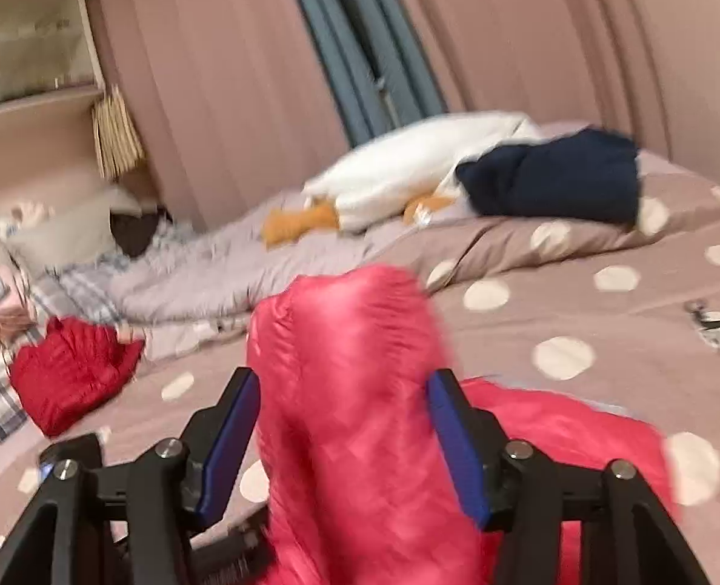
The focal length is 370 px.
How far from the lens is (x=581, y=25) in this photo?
2.912 ft

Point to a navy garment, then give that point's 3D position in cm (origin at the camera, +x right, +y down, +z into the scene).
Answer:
(554, 177), at (30.8, -17.8, 51.0)

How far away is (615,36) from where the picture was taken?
0.862 m

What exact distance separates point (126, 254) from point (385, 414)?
141.5cm

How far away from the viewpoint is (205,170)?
59.20 inches

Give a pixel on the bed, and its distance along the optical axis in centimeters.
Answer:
(650, 346), 29.7 centimeters

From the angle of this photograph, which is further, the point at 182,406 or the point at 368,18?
the point at 368,18

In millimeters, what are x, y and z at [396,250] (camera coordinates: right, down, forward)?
(57, -66, 575)

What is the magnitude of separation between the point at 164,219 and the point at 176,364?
1.034 m

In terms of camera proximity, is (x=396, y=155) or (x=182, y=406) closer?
(x=182, y=406)

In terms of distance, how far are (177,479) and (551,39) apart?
145.6cm

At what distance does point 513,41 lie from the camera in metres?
0.989

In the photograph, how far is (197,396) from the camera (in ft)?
1.733

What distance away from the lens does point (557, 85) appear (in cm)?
102.3

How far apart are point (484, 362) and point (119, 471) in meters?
0.382

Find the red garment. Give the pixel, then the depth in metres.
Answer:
(68, 371), 0.592 metres

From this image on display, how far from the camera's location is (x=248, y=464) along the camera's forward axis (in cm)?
36.8

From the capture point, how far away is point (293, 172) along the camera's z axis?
4.720 ft

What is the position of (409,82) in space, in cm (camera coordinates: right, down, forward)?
(17.9, -73.4, 114.7)

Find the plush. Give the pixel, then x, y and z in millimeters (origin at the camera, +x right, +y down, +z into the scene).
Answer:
(408, 165), at (100, -257, 718)

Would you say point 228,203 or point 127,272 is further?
point 228,203
